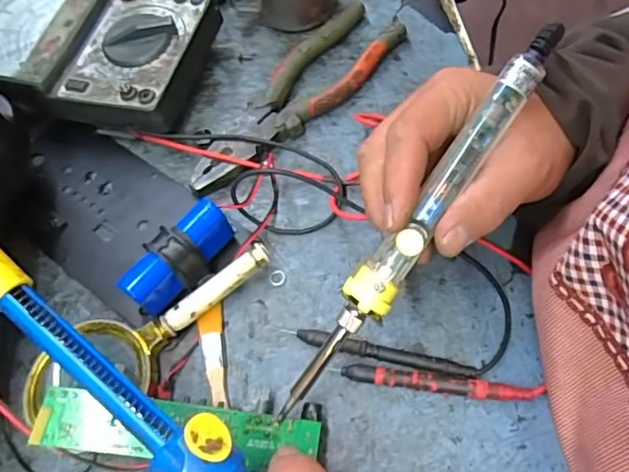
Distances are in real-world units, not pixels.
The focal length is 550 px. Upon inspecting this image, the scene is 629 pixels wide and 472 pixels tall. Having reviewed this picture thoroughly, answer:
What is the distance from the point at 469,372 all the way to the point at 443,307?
0.133 feet

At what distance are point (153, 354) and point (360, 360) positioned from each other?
0.115 metres

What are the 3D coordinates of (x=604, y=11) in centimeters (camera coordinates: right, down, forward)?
(83.6, -64.6, 147.0)

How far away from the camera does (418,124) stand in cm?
25.5

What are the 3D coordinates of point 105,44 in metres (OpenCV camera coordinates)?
(-0.140, -0.130, 0.382)

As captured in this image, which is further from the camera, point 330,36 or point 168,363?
point 330,36

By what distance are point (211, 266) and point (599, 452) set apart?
8.98 inches

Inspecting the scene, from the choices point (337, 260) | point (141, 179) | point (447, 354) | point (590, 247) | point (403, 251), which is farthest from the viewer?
point (141, 179)

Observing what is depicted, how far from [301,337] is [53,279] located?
0.528 ft

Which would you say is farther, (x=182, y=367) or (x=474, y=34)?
(x=474, y=34)

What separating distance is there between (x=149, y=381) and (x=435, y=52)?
300 millimetres

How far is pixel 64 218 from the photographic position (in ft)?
1.233

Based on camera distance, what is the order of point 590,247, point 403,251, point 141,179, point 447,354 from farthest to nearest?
1. point 141,179
2. point 447,354
3. point 403,251
4. point 590,247

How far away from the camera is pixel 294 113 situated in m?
0.380

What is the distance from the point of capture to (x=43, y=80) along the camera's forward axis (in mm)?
375

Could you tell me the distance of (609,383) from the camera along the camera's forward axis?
0.216m

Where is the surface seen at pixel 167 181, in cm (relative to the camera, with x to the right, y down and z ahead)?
(-9.7, -3.8, 38.1)

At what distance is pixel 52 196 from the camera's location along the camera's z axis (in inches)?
15.27

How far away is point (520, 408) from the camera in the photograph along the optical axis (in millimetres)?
288

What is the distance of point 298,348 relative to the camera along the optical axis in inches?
12.61

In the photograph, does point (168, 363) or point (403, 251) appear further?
point (168, 363)

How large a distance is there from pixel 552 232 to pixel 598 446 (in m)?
0.108

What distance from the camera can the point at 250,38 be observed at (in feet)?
1.425
